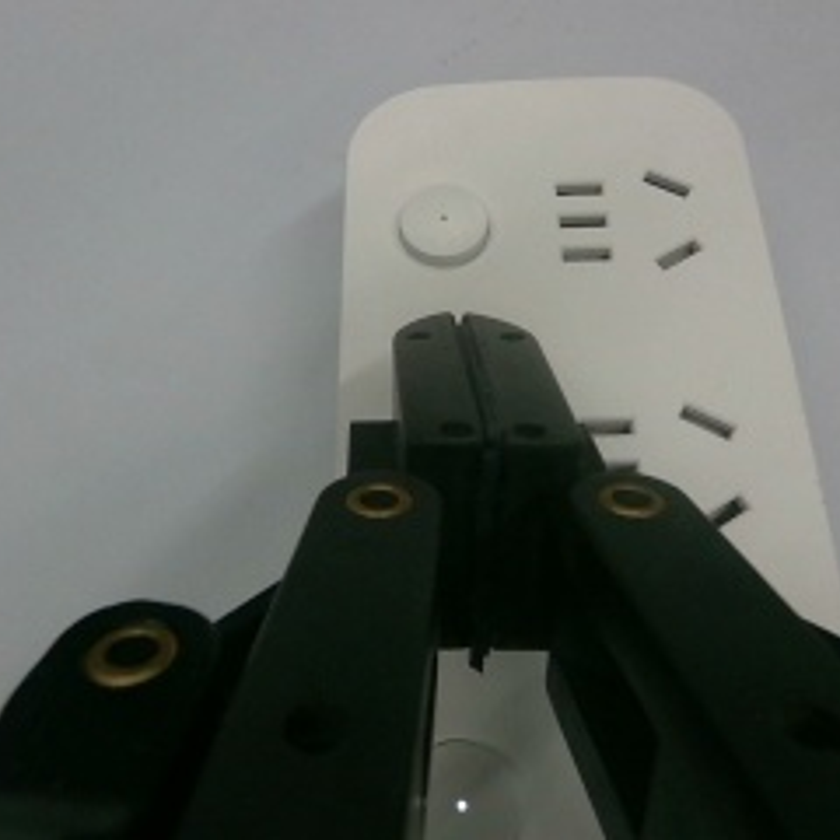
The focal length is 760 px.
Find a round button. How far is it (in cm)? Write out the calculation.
Pixel: (446, 225)
Edge pixels: (400, 225), (488, 225)
Span in the image = 488 - 400 = 88 px
True span ≈ 1.4 cm
Depth = focal length * true span / span in the image = 760 * 1.4 / 88 = 12.1 cm
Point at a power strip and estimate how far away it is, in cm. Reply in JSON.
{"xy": [733, 330], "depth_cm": 11.7}
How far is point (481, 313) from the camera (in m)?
0.12
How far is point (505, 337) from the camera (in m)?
0.11
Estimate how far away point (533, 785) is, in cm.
8.5
